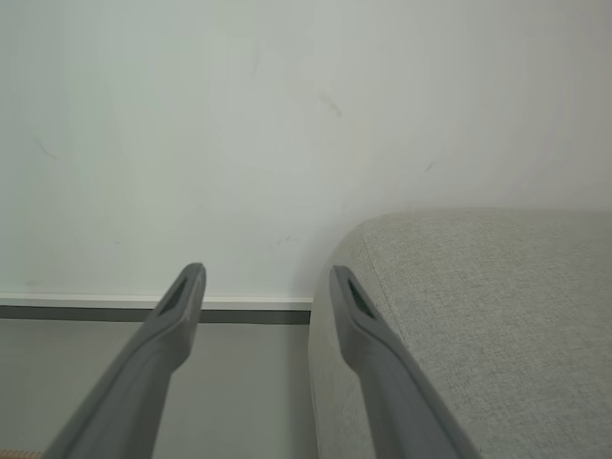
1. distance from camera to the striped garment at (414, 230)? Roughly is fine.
not in the image
